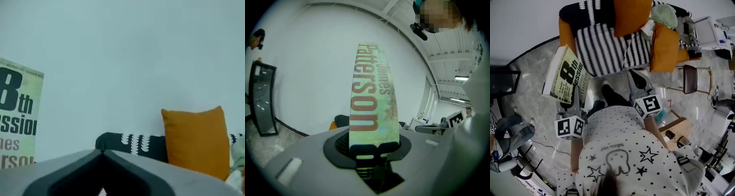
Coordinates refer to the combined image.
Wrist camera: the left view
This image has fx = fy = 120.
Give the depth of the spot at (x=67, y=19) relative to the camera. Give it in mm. About 738 millimetres.
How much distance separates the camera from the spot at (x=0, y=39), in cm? The spot at (x=0, y=39) sits about 97.4 centimetres away.
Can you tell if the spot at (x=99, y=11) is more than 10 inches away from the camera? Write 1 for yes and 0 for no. 1
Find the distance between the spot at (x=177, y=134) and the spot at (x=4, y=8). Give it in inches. Best guess: 83.5 inches.
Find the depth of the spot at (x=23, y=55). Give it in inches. 35.2 inches from the camera.
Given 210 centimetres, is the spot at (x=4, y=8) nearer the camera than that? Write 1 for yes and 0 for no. 1
